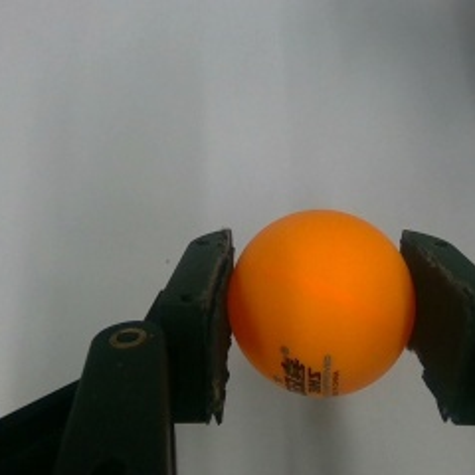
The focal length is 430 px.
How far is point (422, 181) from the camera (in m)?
0.17
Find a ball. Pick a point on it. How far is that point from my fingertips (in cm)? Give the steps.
Where the fingertips would meet: pixel (318, 262), depth ~ 11.2 cm
Ball: pixel (319, 301), depth ~ 7.1 cm
Ahead = object depth - fingertip depth = 7.1 - 11.2 = -4.1 cm
Right of the fingertips ~ -0.4 cm
Down from the fingertips ~ 0.4 cm
Distance = sqrt(ahead**2 + right**2 + down**2) = sqrt((-4.1)**2 + (-0.4)**2 + 0.4**2) = 4.1 cm
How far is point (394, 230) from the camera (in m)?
0.16
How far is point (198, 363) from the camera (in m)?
0.07
